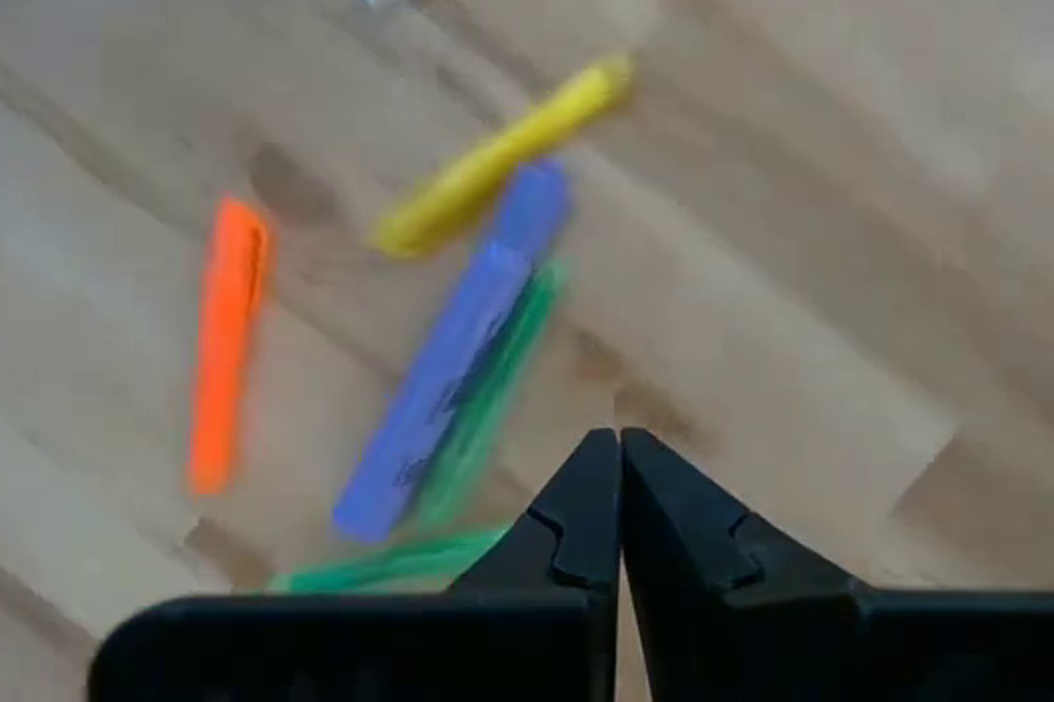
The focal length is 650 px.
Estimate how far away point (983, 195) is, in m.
0.18
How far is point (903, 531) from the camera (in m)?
0.19
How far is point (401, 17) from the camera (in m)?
0.19
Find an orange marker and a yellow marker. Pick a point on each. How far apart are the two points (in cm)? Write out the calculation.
Orange marker: pixel (223, 343), depth ≈ 18.9 cm
Yellow marker: pixel (507, 153), depth ≈ 18.5 cm
Offset in the image plane ≈ 10.0 cm
Depth offset = 18.9 - 18.5 = 0.4 cm
Distance = √(offset in the image plane² + depth offset²) = √(10.0² + 0.4²) = 10.0 cm
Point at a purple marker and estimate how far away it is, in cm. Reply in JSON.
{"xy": [451, 363], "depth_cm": 18.5}
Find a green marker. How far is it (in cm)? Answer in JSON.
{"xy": [493, 399], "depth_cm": 19.2}
